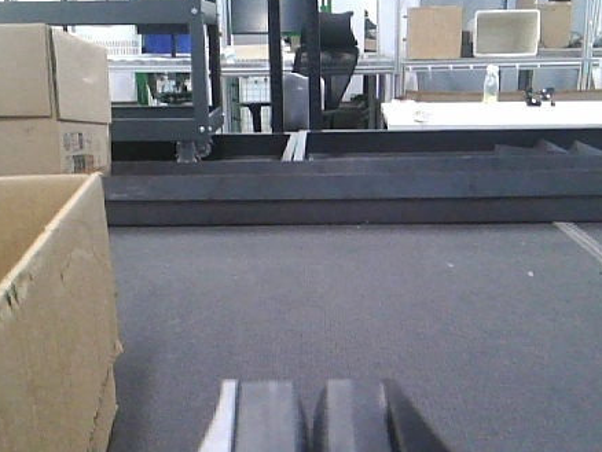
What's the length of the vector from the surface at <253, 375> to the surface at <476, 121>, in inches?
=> around 66 inches
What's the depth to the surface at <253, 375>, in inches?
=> around 24 inches
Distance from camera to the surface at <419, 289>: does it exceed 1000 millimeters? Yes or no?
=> no
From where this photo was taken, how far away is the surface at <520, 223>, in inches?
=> around 39 inches
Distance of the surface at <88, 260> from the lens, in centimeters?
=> around 45 centimeters
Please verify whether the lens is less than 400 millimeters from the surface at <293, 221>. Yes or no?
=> no
